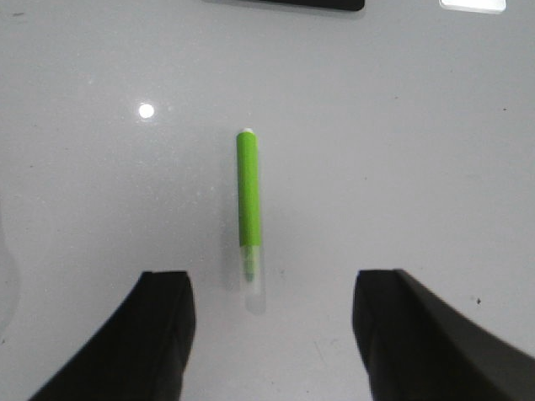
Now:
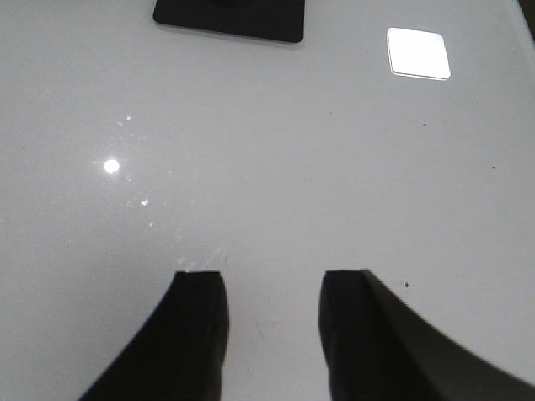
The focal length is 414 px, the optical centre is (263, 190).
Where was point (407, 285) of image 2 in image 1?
[479, 301]
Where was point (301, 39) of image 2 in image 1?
[362, 6]
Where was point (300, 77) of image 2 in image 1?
[361, 54]
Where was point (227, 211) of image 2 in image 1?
[281, 216]
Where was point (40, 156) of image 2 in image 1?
[84, 156]
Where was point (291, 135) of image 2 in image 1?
[350, 126]
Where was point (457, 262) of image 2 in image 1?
out of view
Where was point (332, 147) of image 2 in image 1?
[397, 139]
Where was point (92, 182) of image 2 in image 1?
[139, 185]
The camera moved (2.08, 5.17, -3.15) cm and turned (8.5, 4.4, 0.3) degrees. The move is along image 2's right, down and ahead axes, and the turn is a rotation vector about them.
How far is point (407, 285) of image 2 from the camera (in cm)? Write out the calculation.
Same point in image 1: (479, 301)
Lens distortion: small
Without the rotation = (479, 301) rotated by (-8.5, -4.4, -0.3) degrees = (451, 363)
Parallax in y = 363 - 285 = 78 px
Pixels from centre = 363 - 190 = 173 px
Depth = (focal length · move down - pixels from centre · move ahead) / parallax = (414 · 5.17 - 173 · (-3.15)) / 78 = (2140.38 - (-544.95)) / 78 = 2685.33 / 78 = 34.4 cm
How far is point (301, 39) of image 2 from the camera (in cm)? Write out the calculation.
Same point in image 1: (362, 6)
Lens distortion: small
Without the rotation = (362, 6) rotated by (-8.5, -4.4, -0.3) degrees = (324, 77)
Parallax in y = 77 - 39 = 38 px
Pixels from centre = 77 - 190 = -113 px
Depth = (focal length · move down - pixels from centre · move ahead) / parallax = (414 · 5.17 - (-113) · (-3.15)) / 38 = (2140.38 - 355.95) / 38 = 1784.43 / 38 = 47.0 cm
